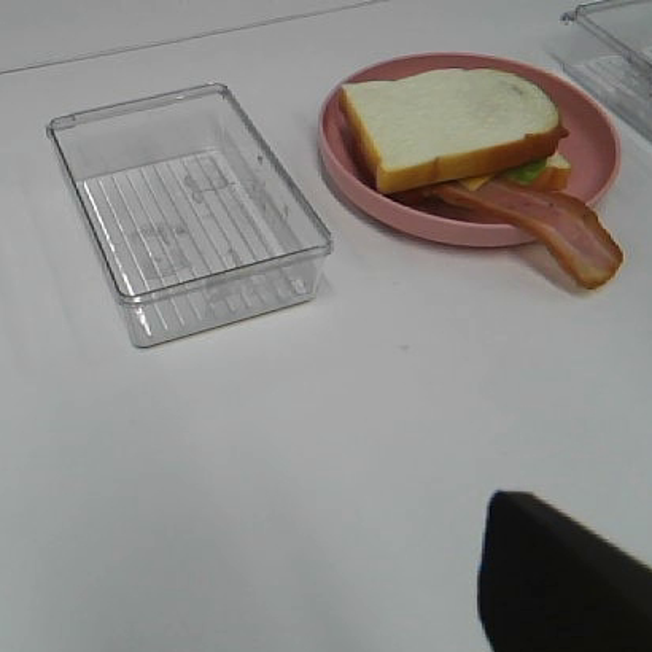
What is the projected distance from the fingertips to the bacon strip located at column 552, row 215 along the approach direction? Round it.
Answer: 39cm
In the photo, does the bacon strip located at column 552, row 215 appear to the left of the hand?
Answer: no
